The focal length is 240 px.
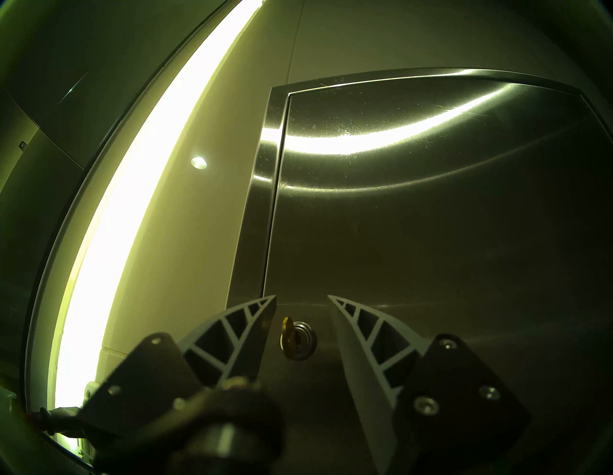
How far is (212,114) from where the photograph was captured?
0.282 metres

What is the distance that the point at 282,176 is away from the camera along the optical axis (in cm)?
20.1

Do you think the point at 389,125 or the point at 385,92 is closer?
the point at 389,125

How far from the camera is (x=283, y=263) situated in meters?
0.163

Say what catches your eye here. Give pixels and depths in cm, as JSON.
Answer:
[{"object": "round chrome lock", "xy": [302, 338], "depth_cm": 13.5}]

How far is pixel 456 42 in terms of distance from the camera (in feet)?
0.856

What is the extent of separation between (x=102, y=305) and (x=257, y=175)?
188mm

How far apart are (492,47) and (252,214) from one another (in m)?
0.406

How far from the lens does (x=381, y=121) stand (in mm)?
206

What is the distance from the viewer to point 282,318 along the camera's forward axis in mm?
145

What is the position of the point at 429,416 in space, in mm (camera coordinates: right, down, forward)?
(29, 42, 45)

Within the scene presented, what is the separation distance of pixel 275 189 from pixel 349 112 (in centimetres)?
10.9

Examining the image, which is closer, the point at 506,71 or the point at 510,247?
the point at 510,247

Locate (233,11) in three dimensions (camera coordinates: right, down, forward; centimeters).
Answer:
(-16.5, -54.0, 46.4)

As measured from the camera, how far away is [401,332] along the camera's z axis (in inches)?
3.17

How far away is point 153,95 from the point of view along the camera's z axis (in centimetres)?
27.0

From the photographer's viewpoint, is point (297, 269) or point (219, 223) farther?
point (219, 223)

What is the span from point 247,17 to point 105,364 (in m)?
0.707
